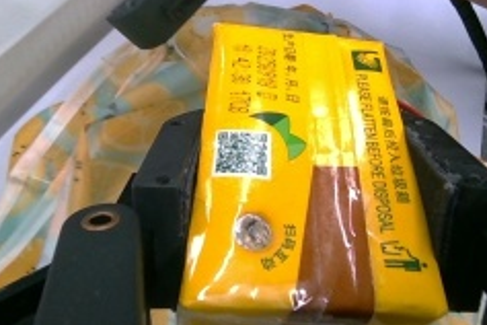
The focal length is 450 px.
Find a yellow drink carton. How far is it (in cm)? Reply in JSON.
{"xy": [313, 284], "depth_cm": 7.1}
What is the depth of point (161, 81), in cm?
18.5
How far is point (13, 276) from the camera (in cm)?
16.1
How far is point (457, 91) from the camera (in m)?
0.357
